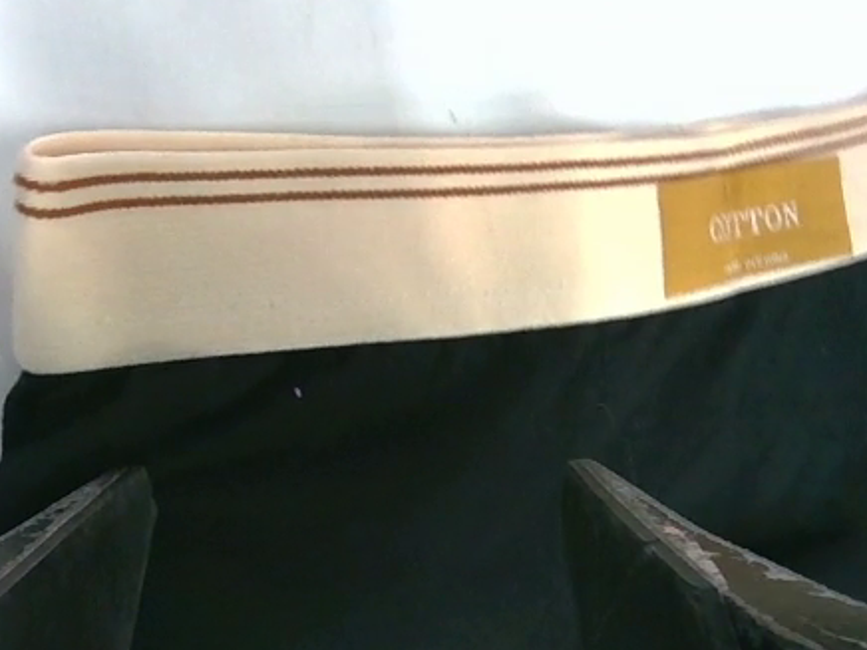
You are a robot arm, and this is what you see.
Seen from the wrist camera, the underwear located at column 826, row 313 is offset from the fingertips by 10.8 centimeters right.
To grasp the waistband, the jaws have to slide left.
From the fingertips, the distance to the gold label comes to 10.4 centimeters.
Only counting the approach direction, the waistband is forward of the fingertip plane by 3.0 centimeters.
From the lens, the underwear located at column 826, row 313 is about 19.5 centimeters away.
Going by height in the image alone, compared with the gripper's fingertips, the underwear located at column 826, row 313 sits higher.
